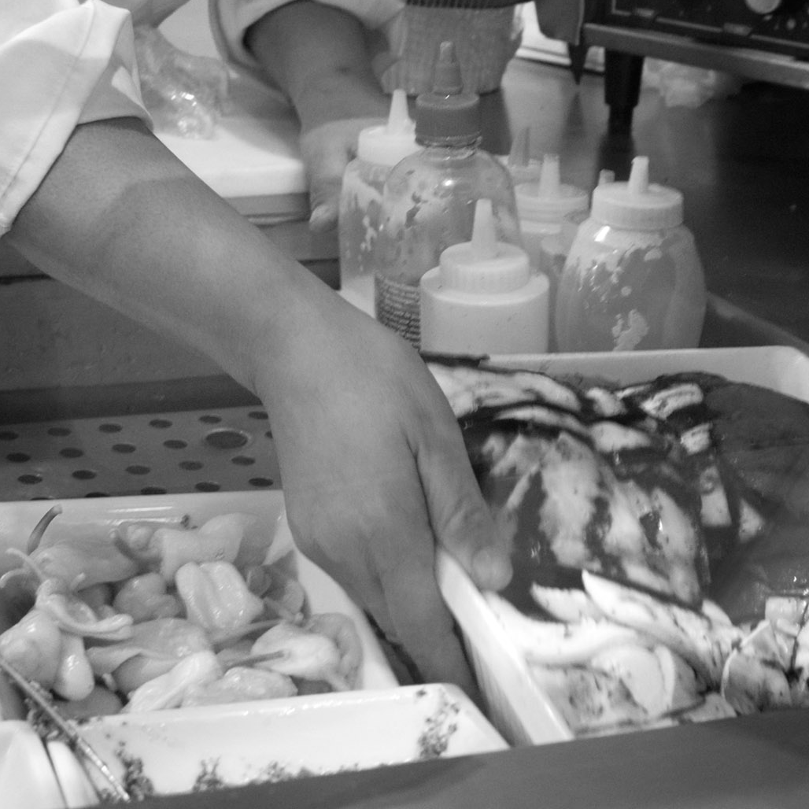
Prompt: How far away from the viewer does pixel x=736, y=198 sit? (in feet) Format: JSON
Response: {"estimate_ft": 4.3}

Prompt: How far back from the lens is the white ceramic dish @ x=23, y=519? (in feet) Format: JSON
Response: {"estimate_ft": 3.8}

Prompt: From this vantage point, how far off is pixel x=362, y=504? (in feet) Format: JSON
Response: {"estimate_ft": 3.7}

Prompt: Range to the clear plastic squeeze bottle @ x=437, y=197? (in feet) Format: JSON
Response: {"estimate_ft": 4.3}

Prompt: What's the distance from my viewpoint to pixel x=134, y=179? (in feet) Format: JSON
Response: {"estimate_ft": 4.1}

